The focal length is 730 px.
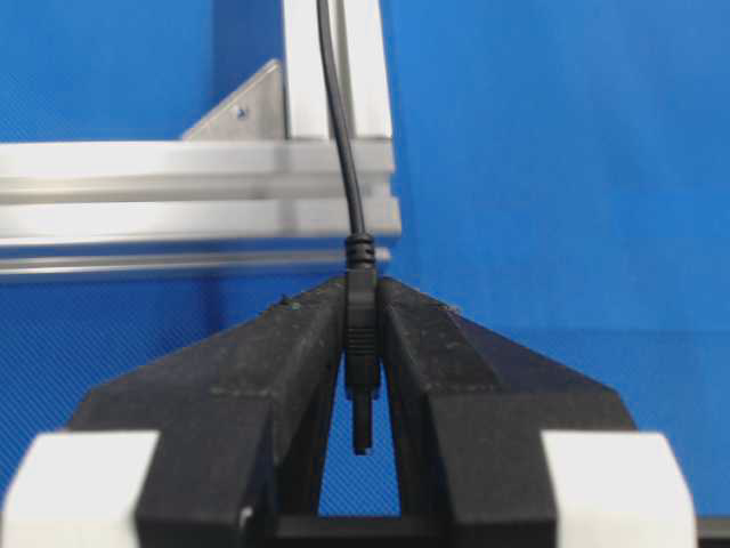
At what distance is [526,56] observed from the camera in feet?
0.869

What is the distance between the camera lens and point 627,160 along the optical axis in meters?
0.253

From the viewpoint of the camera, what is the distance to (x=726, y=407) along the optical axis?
22.2 centimetres

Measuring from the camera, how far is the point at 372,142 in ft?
0.678

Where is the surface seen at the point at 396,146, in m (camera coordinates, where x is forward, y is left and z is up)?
(0.244, -0.015, 0.041)

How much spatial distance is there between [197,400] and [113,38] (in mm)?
205

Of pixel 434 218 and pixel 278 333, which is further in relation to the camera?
pixel 434 218

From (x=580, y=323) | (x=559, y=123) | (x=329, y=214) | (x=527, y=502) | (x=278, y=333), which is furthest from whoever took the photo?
(x=559, y=123)

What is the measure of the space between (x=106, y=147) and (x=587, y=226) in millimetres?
152

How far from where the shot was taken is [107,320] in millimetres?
208

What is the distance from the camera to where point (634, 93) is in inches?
10.43

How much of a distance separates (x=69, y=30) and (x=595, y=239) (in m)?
0.190

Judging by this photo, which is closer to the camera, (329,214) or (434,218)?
(329,214)

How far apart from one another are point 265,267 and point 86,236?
50 millimetres

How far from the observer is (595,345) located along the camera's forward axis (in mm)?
224

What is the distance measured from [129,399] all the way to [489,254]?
173 mm

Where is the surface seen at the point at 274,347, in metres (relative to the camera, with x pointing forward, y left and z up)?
(0.096, 0.010, -0.010)

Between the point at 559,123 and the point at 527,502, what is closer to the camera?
the point at 527,502

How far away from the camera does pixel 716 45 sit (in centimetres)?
28.0

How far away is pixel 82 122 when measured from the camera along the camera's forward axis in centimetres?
23.1

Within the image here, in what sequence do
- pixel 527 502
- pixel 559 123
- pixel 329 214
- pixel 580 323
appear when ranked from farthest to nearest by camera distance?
pixel 559 123
pixel 580 323
pixel 329 214
pixel 527 502

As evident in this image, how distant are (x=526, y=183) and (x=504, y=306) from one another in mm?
46

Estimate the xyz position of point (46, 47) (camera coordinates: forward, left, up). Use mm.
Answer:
(240, 102, 74)
